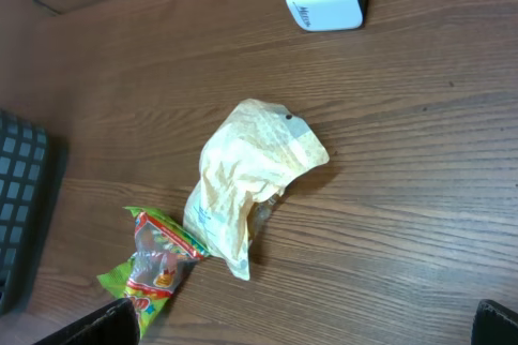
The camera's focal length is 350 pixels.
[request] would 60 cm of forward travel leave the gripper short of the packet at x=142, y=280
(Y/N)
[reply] N
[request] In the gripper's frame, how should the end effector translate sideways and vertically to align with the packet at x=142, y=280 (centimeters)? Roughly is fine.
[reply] 19 to the left, 19 down
